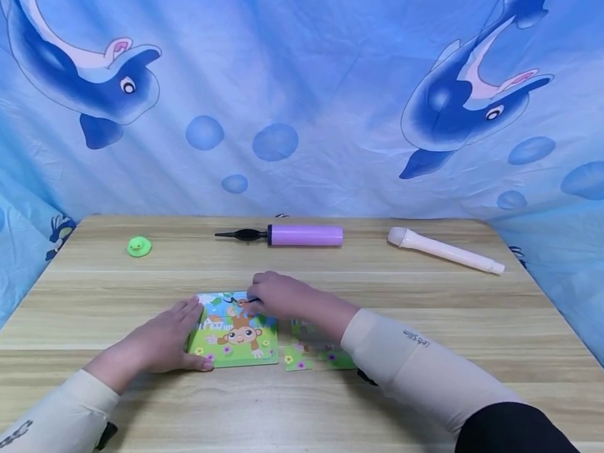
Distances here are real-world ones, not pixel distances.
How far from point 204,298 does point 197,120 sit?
362 mm

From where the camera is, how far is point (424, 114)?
52.2cm

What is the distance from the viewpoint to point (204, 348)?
0.495 m

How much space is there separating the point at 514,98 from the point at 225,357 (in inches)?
26.41

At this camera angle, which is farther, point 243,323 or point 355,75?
point 243,323

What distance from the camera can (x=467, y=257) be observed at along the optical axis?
66.5 cm

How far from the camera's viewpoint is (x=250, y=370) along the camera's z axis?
1.566ft

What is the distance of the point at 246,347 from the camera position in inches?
19.79

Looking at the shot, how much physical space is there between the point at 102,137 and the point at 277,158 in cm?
33.2

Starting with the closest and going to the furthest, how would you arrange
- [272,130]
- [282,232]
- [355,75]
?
[355,75], [272,130], [282,232]

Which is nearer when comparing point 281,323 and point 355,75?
point 355,75

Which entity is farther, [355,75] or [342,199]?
[342,199]

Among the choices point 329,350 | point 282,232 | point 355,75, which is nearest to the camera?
point 355,75

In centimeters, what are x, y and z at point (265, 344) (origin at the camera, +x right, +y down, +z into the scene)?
(-6.2, 22.0, 50.8)

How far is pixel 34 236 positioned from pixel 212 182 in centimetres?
36.1

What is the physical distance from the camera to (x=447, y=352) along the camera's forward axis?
0.367 metres

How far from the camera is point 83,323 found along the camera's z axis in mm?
506

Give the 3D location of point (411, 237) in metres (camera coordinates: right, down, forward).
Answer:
(0.238, 0.026, 0.681)

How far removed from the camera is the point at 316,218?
77.5 centimetres

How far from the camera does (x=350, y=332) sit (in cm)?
40.3

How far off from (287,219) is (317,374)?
400 mm

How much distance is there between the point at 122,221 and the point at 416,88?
70.3 cm

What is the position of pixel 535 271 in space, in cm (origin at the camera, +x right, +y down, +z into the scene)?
(48.9, 10.4, 67.6)
